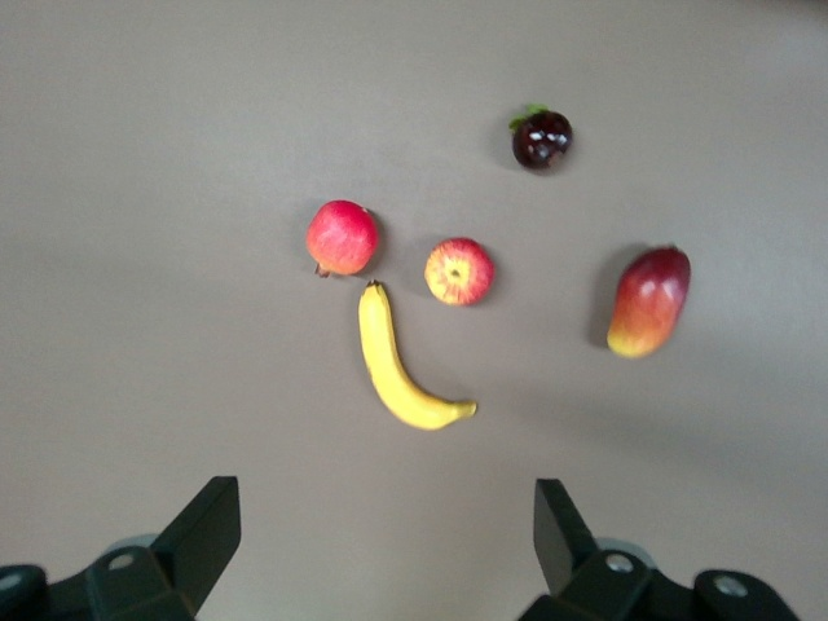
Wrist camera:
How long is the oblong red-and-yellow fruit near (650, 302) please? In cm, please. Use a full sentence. The longest visible dimension of the oblong red-and-yellow fruit near (650, 302) is 12 cm.
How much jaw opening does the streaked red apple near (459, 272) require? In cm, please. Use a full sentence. Measured across, the streaked red apple near (459, 272) comes to 7 cm.
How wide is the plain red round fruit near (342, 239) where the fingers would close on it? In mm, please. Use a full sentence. The real-world width of the plain red round fruit near (342, 239) is close to 72 mm.
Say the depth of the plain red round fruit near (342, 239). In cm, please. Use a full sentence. The camera is separated from the plain red round fruit near (342, 239) by 52 cm.
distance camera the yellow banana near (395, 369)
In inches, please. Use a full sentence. From the lens, the yellow banana near (395, 369) is about 23 in away.
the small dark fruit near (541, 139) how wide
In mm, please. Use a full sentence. Measured across, the small dark fruit near (541, 139) comes to 61 mm.
